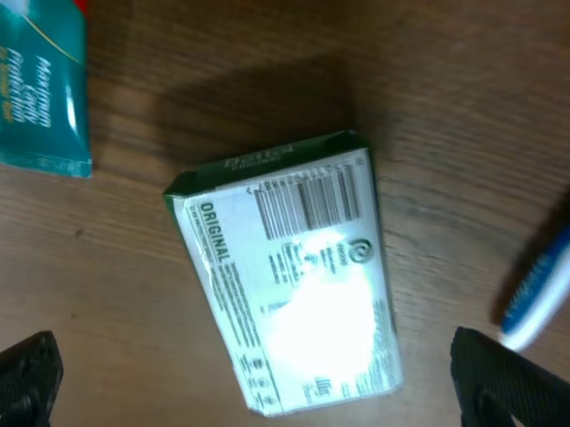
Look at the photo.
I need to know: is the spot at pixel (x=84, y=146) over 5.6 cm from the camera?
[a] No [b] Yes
[b] Yes
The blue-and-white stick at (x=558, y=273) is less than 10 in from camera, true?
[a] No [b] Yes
[b] Yes
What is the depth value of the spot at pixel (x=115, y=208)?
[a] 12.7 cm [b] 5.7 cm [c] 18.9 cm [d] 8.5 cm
[a] 12.7 cm
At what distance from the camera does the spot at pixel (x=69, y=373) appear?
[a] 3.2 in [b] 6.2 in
[b] 6.2 in
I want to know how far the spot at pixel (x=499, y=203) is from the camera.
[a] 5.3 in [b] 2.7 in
[a] 5.3 in
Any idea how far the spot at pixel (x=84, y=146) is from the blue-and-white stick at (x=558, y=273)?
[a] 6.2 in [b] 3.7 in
[a] 6.2 in
